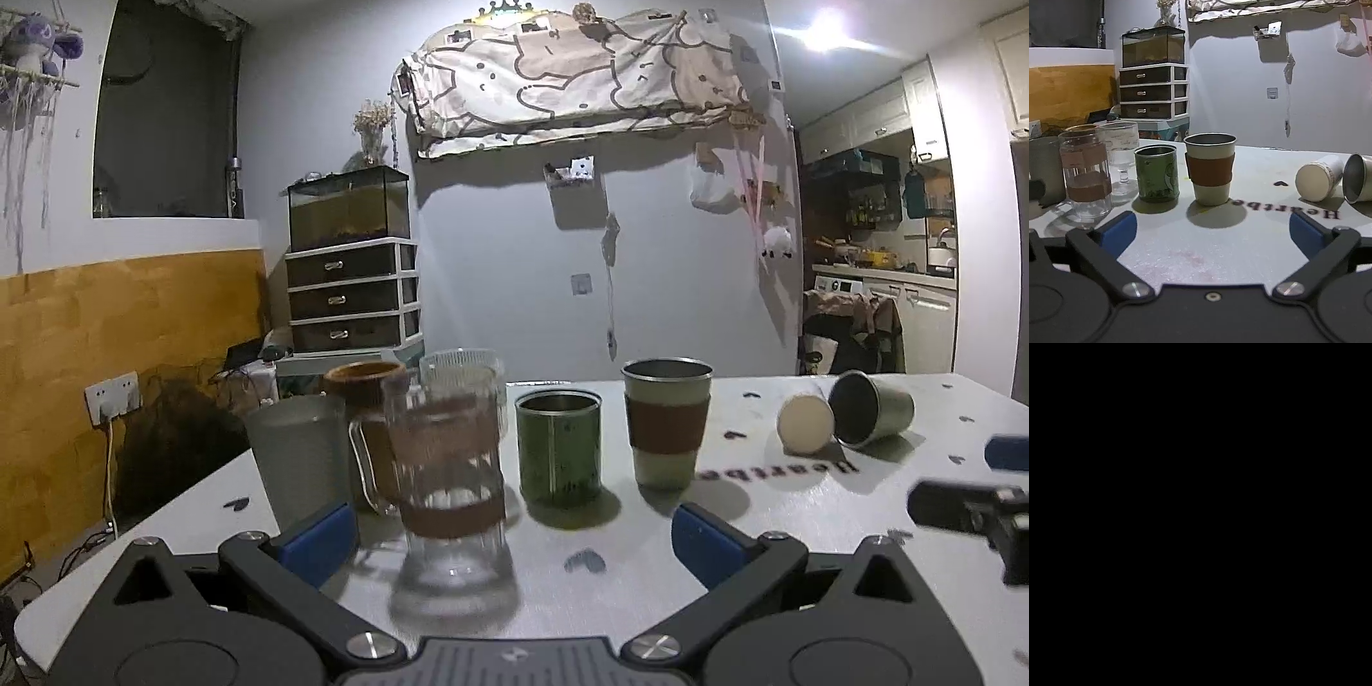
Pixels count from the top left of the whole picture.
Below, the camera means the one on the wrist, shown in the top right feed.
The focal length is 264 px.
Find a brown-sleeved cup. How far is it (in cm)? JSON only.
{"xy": [1210, 174], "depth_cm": 39.9}
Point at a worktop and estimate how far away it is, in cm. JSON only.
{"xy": [1245, 243], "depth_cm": 31.4}
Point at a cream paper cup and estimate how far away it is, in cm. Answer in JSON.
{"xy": [1316, 181], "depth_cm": 40.0}
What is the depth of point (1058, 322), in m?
0.039
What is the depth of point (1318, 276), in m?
0.060
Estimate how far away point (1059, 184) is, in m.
0.415
